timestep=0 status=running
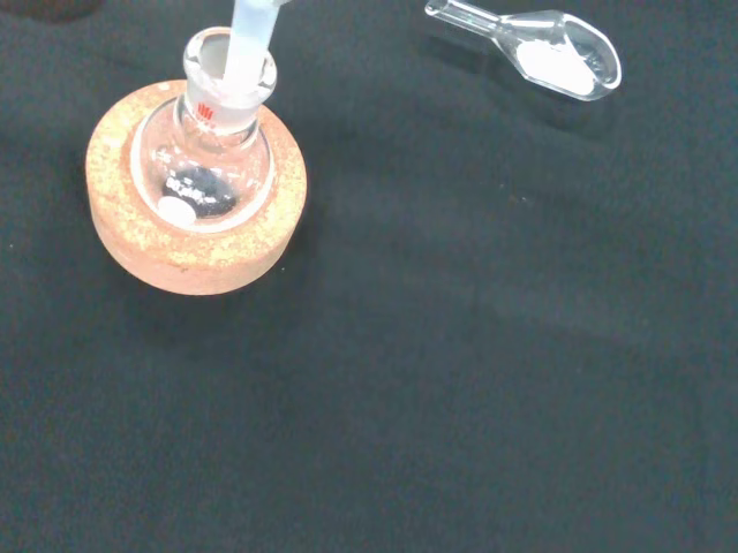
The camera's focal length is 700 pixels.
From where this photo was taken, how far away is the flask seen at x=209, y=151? 23.8 centimetres
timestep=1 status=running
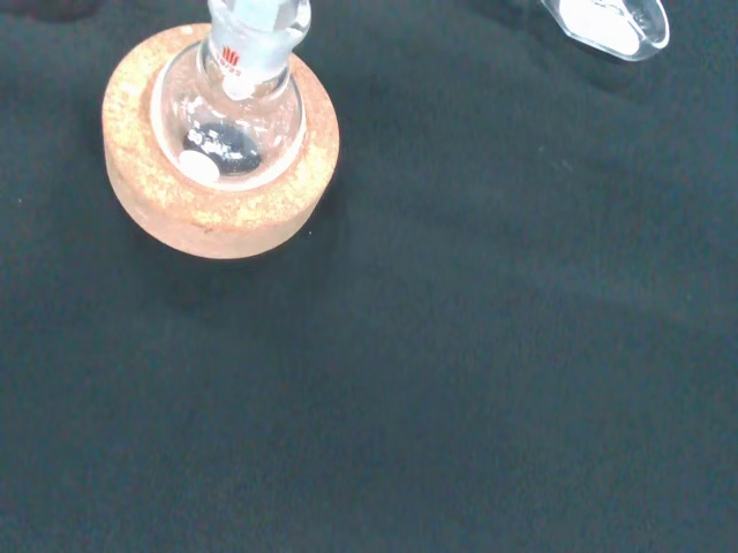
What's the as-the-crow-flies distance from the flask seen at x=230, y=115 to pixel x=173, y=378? 8.9 centimetres
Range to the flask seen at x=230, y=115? 22.2 centimetres
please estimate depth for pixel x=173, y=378 23.7 centimetres
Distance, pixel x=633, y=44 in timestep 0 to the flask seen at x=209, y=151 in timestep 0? 27.6 centimetres
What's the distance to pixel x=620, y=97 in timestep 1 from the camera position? 34.3 centimetres
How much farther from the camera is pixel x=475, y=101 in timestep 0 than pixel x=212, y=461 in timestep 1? 11.8 centimetres
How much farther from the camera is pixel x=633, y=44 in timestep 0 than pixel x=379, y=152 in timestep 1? 11.3 centimetres
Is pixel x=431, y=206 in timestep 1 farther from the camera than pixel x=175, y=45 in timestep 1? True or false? true
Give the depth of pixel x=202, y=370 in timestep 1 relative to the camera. 24.1 centimetres
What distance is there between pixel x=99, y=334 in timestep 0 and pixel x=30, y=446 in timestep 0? 4.4 centimetres
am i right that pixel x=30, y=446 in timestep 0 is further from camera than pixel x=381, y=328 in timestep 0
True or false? false
